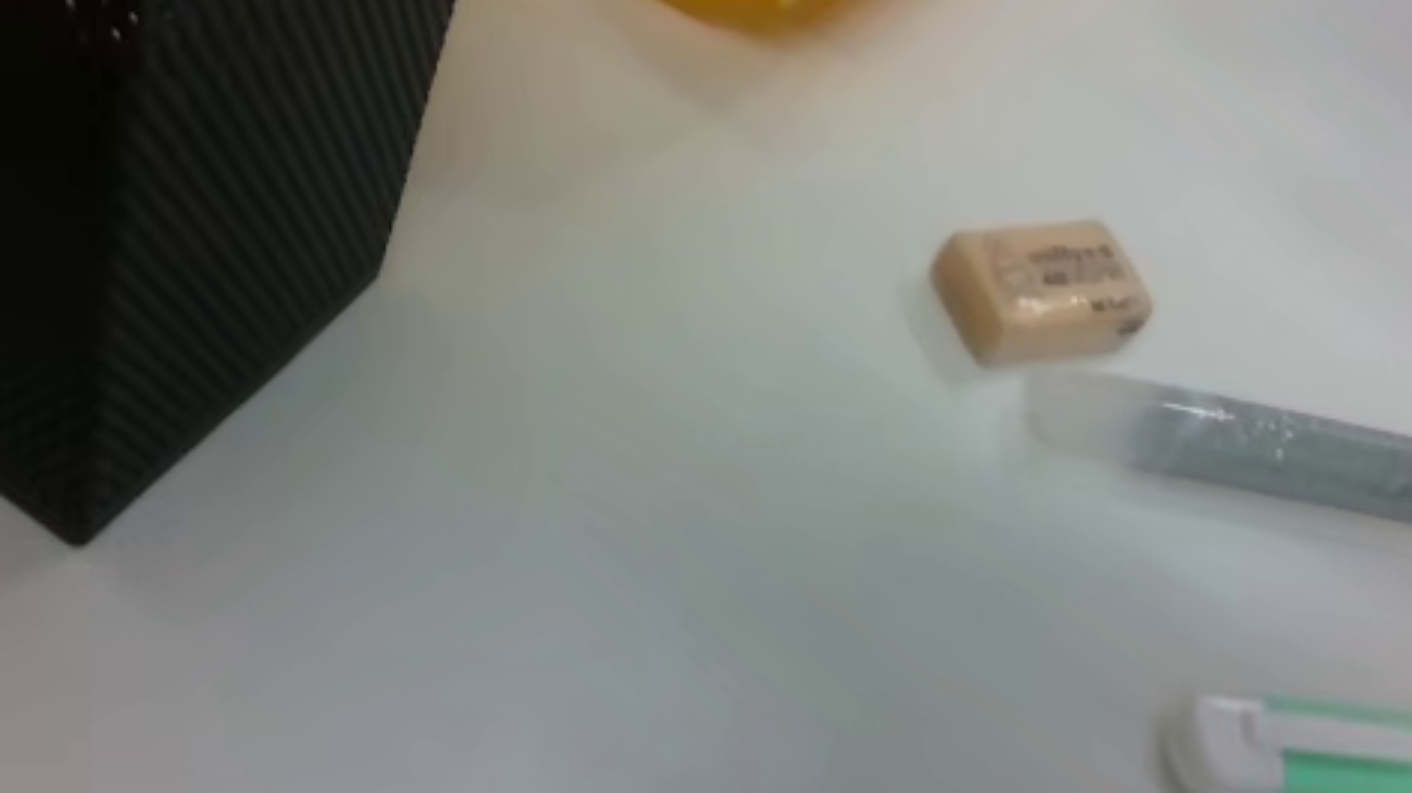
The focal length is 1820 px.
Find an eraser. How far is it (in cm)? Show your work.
Location: (1033, 294)
Edge pixels: (945, 301), (1144, 284)
Size in the image = √((1144 - 945)² + (301 - 284)²) = 200 px
True size ≈ 3.4 cm
Distance = focal length × true size / size in the image = 1820 × 3.4 / 200 = 30.9 cm
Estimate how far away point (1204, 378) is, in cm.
33.2
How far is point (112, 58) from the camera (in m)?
0.186
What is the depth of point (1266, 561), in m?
0.307
